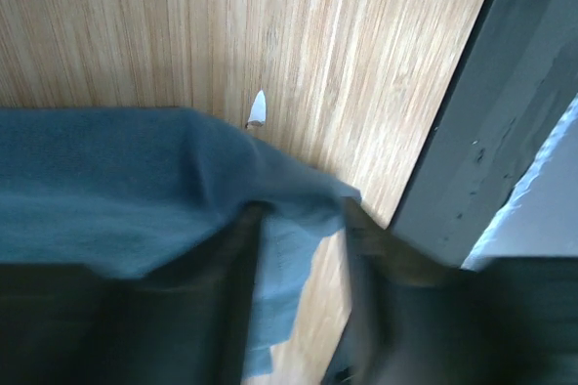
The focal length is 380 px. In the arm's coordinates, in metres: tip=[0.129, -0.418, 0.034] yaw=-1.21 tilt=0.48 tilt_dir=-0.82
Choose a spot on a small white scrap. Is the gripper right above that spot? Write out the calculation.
Small white scrap: at (257, 118)
Where the gripper would land: (304, 199)
Gap right in the image ≈ -0.011 m
Gap up in the image ≈ 0.029 m
Image right, in the arm's axes = (cos(yaw), sin(yaw)) = (cos(-1.21), sin(-1.21)) = (0.353, -0.936)
Image up, in the arm's axes = (-sin(yaw), cos(yaw)) = (0.936, 0.353)
Move = gap right · image right + gap up · image up = -0.011 · (0.353, -0.936) + 0.029 · (0.936, 0.353) = (0.023, 0.021) m
New position = tip + move = (0.129, -0.418) + (0.023, 0.021) = (0.152, -0.397) m
Distance to move = √(0.023² + 0.021²) = 0.031 m
Lined up (within 0.02 m)? 0.031 ≥ 0.02, so no
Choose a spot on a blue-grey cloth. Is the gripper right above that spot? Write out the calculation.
Blue-grey cloth: at (111, 190)
Where the gripper would land: (304, 199)
Gap right in the image ≈ -0.062 m
Gap up in the image ≈ 0.026 m
Image right, in the arm's axes = (cos(yaw), sin(yaw)) = (cos(-1.21), sin(-1.21)) = (0.353, -0.936)
Image up, in the arm's axes = (-sin(yaw), cos(yaw)) = (0.936, 0.353)
Move = gap right · image right + gap up · image up = -0.062 · (0.353, -0.936) + 0.026 · (0.936, 0.353) = (0.002, 0.067) m
New position = tip + move = (0.129, -0.418) + (0.002, 0.067) = (0.131, -0.351) m
Distance to move = √(0.002² + 0.067²) = 0.067 m
Lined up (within 0.02 m)? 0.067 ≥ 0.02, so no
